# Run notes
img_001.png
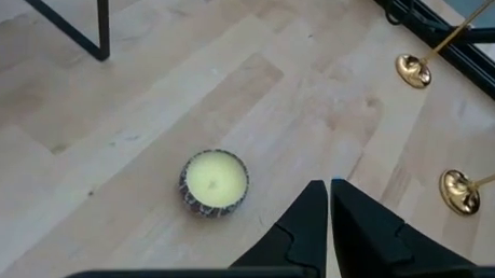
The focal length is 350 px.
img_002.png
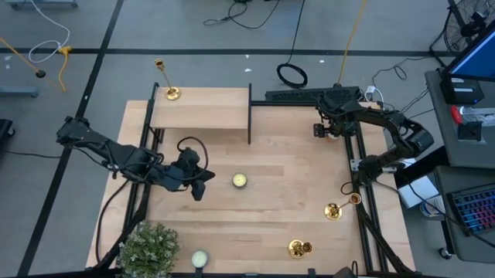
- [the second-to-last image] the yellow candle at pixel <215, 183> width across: 6.3 centimeters
